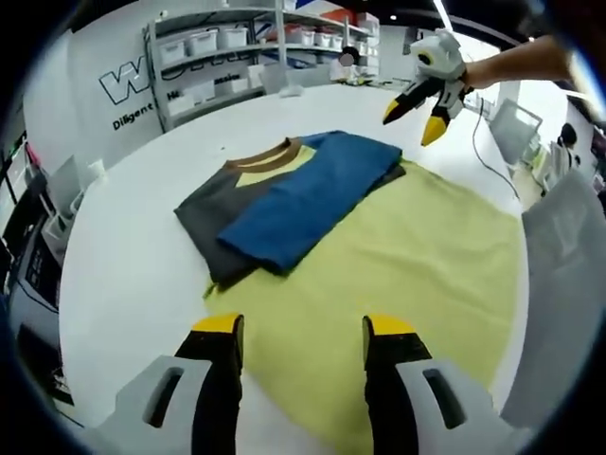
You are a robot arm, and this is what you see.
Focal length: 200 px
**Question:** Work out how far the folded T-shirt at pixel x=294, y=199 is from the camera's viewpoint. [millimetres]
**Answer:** 232 millimetres

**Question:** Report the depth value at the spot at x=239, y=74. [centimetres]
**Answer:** 207.9 centimetres

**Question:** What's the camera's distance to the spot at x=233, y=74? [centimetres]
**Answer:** 202.4 centimetres

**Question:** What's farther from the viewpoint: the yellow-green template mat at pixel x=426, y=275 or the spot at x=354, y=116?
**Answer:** the spot at x=354, y=116

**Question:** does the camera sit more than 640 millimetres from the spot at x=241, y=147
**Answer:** no

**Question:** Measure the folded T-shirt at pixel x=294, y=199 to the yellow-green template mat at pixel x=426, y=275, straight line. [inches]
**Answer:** 6.5 inches

